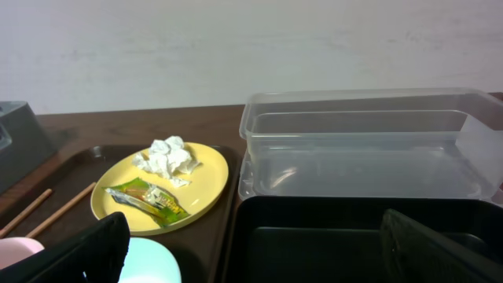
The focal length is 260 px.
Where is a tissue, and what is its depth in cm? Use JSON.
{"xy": [168, 159], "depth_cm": 37.1}
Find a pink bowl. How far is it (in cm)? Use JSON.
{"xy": [18, 248], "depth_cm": 24.6}
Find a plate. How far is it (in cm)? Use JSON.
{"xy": [198, 195], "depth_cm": 34.7}
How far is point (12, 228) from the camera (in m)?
0.320
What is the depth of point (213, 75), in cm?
58.9
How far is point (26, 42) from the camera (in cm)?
56.9
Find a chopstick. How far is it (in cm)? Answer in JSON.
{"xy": [79, 196], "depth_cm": 35.6}
